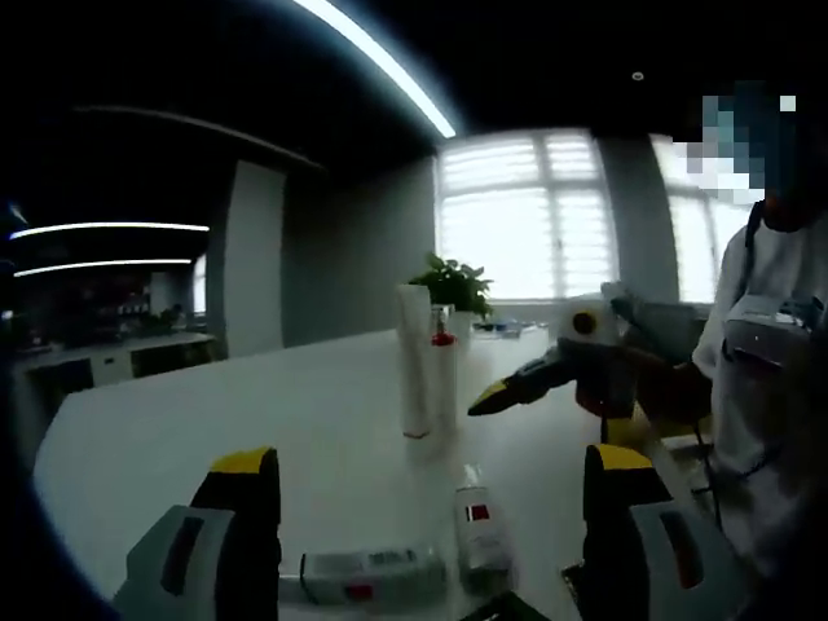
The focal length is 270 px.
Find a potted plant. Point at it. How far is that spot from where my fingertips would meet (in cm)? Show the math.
Where the fingertips would meet: at (421, 432), depth ≈ 12.4 cm
Potted plant: at (453, 283), depth ≈ 106.2 cm
Forward = object depth − fingertip depth = 106.2 − 12.4 = 93.8 cm
Right of the fingertips ≈ 10.8 cm
Down from the fingertips ≈ -21.6 cm
Distance = √(forward² + right² + down²) = √(93.8² + 10.8² + (-21.6)²) = 96.9 cm
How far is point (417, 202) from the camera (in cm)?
260.7
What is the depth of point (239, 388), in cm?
47.3
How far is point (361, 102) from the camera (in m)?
1.83
